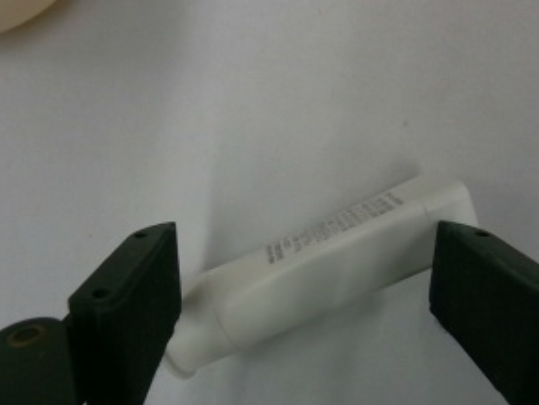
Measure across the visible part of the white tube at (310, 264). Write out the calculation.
Physical size ≈ 2.2 cm
Edges: (297, 235), (331, 308)
Apparent size = √((331 - 297)² + (308 - 235)²) = 81 px
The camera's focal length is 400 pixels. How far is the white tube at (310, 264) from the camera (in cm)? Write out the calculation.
Distance from the camera = focal length × physical size / apparent size = 400 × 2.2 / 81 = 10.9 cm
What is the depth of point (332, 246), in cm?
10.4
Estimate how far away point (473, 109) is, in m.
0.117
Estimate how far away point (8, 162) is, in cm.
12.9
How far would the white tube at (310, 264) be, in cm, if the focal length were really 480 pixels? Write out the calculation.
Distance from the camera = focal length × physical size / apparent size = 480 × 2.2 / 81 = 13.0 cm
